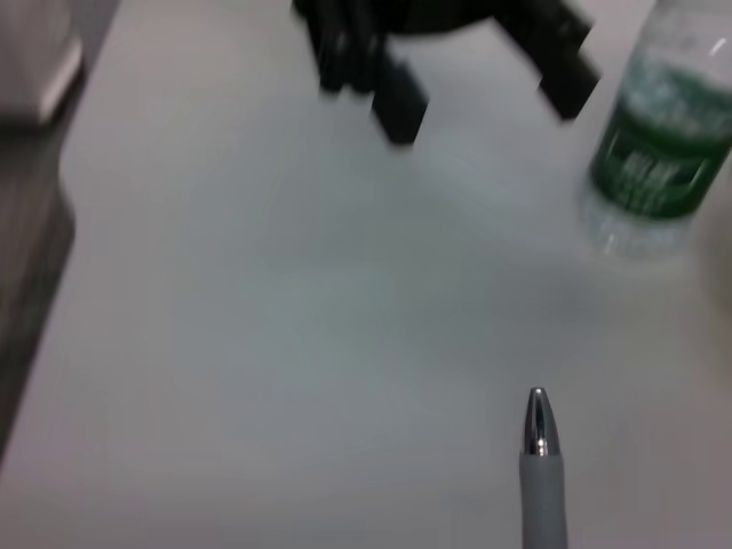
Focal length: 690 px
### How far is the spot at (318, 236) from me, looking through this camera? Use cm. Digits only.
37.2

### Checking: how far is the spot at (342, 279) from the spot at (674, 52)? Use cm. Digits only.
18.3

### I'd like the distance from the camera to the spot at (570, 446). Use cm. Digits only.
30.7

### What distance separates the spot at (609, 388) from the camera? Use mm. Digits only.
325

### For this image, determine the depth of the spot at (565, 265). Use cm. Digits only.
36.6

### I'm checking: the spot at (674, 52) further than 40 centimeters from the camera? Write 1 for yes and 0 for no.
0

